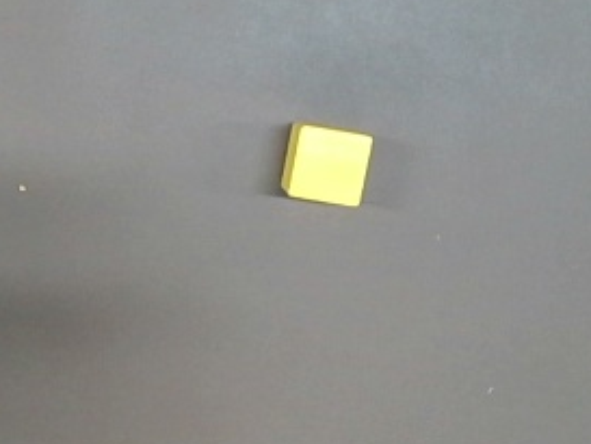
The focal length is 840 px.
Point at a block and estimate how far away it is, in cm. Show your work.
Pixel: (330, 165)
Endpoints: (284, 158), (367, 172)
Apparent span = sqrt((367 - 284)^2 + (172 - 158)^2) = 84 px
Actual span ≈ 5.7 cm
Distance from the camera = focal length * actual span / apparent span = 840 * 5.7 / 84 = 57.0 cm
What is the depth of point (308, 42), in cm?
60.3
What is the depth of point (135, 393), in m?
0.657
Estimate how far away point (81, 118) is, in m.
0.617
